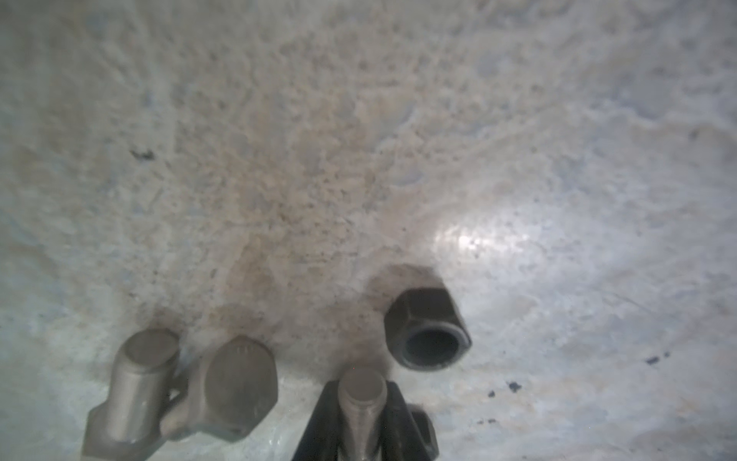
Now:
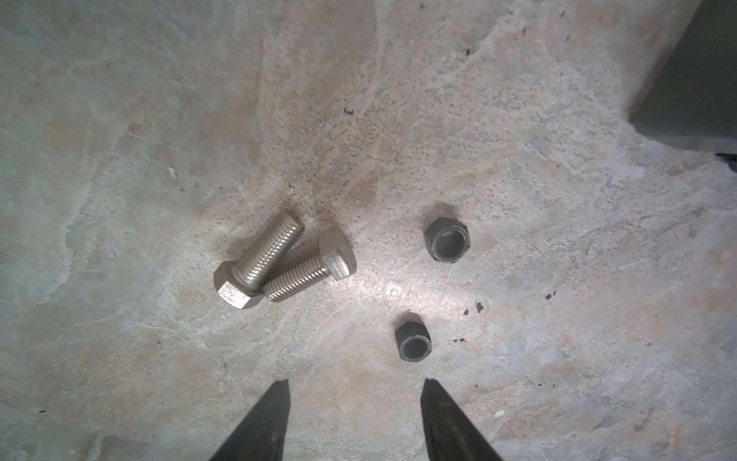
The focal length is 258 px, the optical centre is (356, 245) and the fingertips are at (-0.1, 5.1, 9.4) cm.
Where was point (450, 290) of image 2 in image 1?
[457, 374]
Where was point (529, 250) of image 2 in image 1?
[609, 305]
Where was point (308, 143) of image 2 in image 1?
[113, 229]
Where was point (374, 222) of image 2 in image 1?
[290, 315]
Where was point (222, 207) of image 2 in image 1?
[64, 336]
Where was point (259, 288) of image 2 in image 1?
[154, 431]
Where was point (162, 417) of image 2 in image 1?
out of view
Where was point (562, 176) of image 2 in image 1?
[705, 155]
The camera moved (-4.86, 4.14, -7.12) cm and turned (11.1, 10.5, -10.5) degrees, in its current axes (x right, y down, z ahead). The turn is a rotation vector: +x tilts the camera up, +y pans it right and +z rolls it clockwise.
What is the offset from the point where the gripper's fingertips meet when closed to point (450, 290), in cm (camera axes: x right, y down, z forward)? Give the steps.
Same point in image 1: (457, 374)
Lens distortion: small
With the camera's turn undone = (457, 374) rotated by (-11.1, -10.5, 10.5) degrees = (384, 450)
Parallax in y = 450 - 290 = 160 px
Pixels from centre = 450 - 245 = 205 px
Depth = (focal length * move down - pixels from centre * move ahead) / parallax = (258 * 4.14 - 205 * (-7.12)) / 160 = (1068.12 - (-1459.6)) / 160 = 2527.72 / 160 = 15.8 cm
Right of the camera ≈ 5.8 cm
Down from the camera ≈ 2.6 cm
From the fingertips = (right, down, depth) - fingertips = (5.8, 2.6, 15.8) - (-0.1, 5.1, 9.4) = (5.9, -2.5, 6.4) cm
Between the fingers? no
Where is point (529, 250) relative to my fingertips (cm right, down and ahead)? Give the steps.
Same point in image 1: (609, 305)
Lens distortion: small
With the camera's turn undone = (609, 305) rotated by (-11.1, -10.5, 10.5) degrees = (527, 387)
Parallax in y = 387 - 250 = 137 px
Pixels from centre = 387 - 245 = 142 px
Depth = (focal length * move down - pixels from centre * move ahead) / parallax = (258 * 4.14 - 142 * (-7.12)) / 137 = (1068.12 - (-1011.04)) / 137 = 2079.16 / 137 = 15.2 cm
Right of the camera = (x - centre x) * depth / focal length = (529 - 356) * 15.2 / 258 = 10.2 cm
Down from the camera = (y - centre y) * depth / focal length = (250 - 245) * 15.2 / 258 = 0.3 cm
From the fingertips = (right, down, depth) - fingertips = (10.2, 0.3, 15.2) - (-0.1, 5.1, 9.4) = (10.3, -4.8, 5.8) cm
Between the fingers? no
